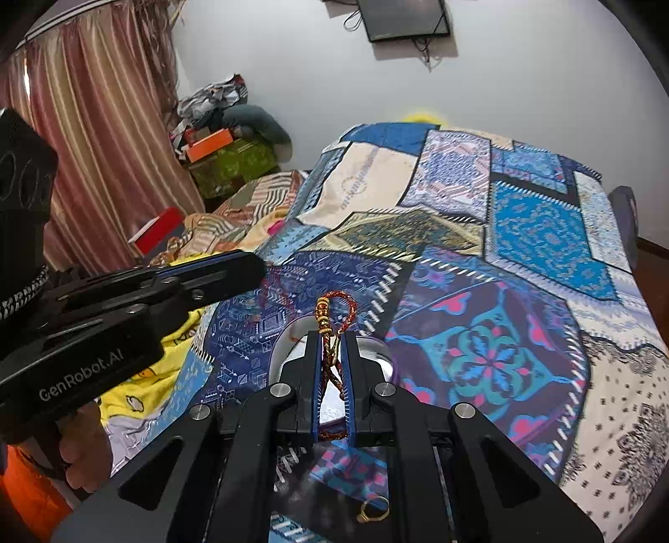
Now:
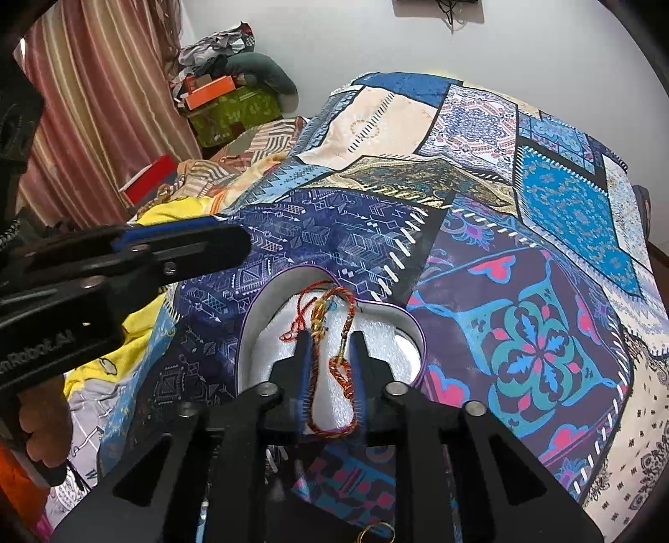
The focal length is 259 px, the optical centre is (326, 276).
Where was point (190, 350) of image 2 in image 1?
[226, 381]
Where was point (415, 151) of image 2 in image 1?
[398, 203]
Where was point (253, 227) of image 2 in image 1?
[268, 286]
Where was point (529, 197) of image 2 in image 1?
[501, 231]
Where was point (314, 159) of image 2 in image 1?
[311, 219]
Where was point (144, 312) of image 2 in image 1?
[170, 356]
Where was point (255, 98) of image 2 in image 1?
[252, 150]
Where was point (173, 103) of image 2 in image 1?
[174, 155]
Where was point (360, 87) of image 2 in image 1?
[347, 143]
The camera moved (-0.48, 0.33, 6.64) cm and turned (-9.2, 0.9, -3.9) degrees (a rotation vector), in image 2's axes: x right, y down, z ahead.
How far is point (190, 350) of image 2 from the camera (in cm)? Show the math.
In image 1: (226, 381)
Lens distortion: too large to triangulate
Estimated depth: about 16.6 cm
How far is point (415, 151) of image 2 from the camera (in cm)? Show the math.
In image 1: (398, 203)
Lens distortion: too large to triangulate
Estimated depth: about 36.3 cm
